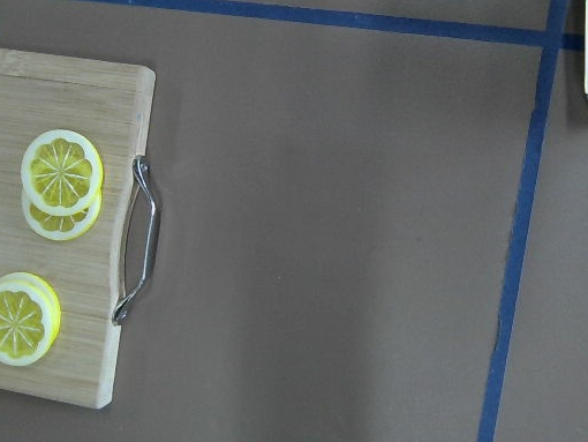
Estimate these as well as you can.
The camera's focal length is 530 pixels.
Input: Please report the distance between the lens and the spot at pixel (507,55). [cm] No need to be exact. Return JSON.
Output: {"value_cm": 35}
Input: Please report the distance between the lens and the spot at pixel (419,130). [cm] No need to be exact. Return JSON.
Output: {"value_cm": 36}
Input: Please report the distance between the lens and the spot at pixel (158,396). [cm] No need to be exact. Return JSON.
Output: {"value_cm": 40}
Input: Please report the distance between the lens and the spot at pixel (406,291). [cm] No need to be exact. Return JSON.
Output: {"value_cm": 36}
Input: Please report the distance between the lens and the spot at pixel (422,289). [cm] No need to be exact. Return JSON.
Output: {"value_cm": 36}
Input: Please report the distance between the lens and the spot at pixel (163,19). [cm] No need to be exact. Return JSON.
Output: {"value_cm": 39}
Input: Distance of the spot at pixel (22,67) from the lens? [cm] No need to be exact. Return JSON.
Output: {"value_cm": 40}
